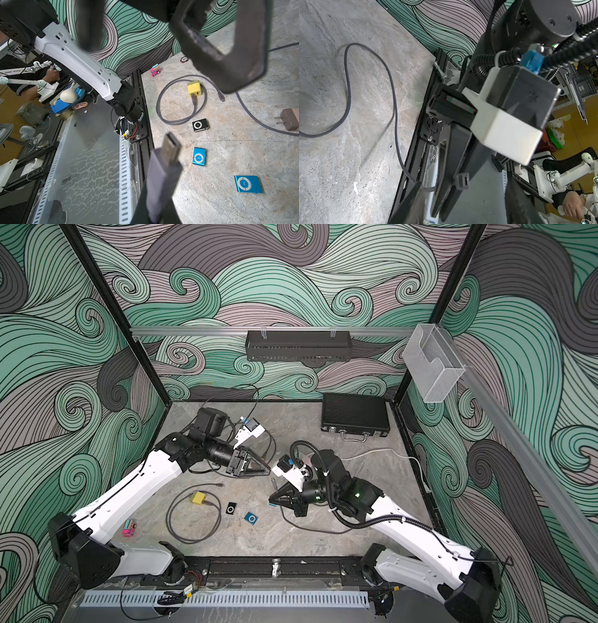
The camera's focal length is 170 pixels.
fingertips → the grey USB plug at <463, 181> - 2.4 in
